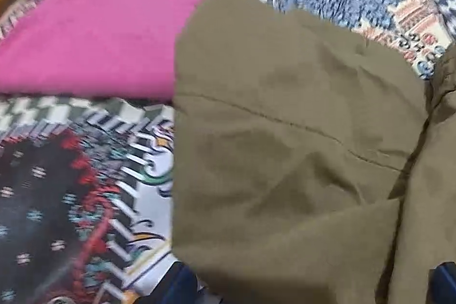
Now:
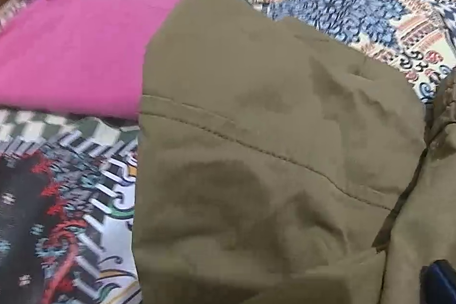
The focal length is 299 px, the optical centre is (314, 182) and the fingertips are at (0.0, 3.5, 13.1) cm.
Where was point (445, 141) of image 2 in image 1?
[445, 105]
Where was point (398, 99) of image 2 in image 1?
[398, 75]
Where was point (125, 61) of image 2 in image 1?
[145, 49]
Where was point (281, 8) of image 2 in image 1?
out of view
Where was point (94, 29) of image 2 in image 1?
[111, 21]
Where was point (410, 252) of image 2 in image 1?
[421, 209]
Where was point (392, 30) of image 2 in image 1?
[391, 15]
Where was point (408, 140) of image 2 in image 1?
[410, 108]
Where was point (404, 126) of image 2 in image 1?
[406, 98]
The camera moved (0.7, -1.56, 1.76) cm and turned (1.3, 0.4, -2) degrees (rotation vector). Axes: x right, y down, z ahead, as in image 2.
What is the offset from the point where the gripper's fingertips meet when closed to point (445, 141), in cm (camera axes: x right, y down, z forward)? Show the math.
Same point in image 1: (445, 105)
Lens distortion: too large to triangulate
Depth ≈ 13.6 cm
Right of the camera ≈ 6.4 cm
Down from the camera ≈ -2.0 cm
Offset = (right, down, depth) - fingertips = (6.4, -2.0, 13.6) - (0.0, 3.5, 13.1) = (6.4, -5.5, 0.5) cm
Between the fingers? no
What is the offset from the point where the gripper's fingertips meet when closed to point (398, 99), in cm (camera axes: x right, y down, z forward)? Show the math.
Same point in image 1: (398, 75)
Lens distortion: too large to triangulate
Depth ≈ 14.6 cm
Right of the camera ≈ 4.3 cm
Down from the camera ≈ -4.3 cm
Offset = (right, down, depth) - fingertips = (4.3, -4.3, 14.6) - (0.0, 3.5, 13.1) = (4.3, -7.8, 1.5) cm
Between the fingers? no
